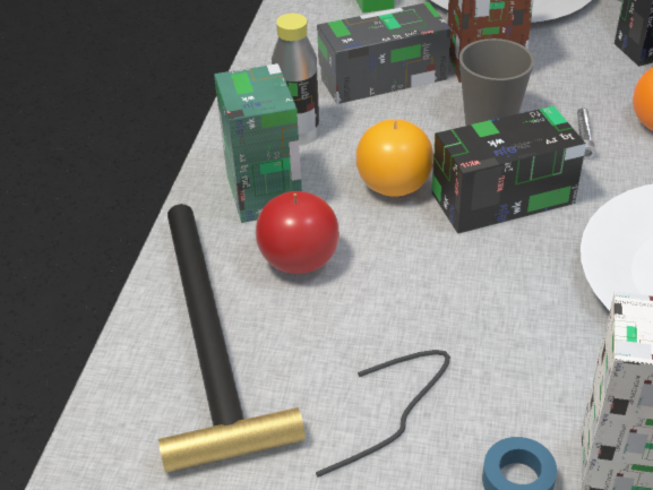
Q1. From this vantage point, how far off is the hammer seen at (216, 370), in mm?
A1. approx. 832 mm

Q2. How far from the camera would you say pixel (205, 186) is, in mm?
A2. approx. 1043 mm

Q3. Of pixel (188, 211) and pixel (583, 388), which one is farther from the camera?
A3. pixel (188, 211)

